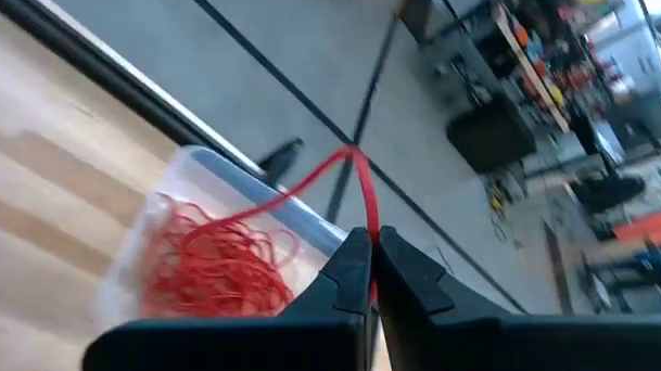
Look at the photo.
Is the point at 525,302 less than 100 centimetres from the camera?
no
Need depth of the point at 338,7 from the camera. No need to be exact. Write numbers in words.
two hundred fifty-nine centimetres
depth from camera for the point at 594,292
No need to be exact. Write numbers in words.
five hundred centimetres
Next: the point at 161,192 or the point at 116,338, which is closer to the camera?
the point at 116,338
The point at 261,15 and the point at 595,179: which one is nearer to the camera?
the point at 261,15
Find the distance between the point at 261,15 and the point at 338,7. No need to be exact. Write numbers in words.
eighty-eight centimetres
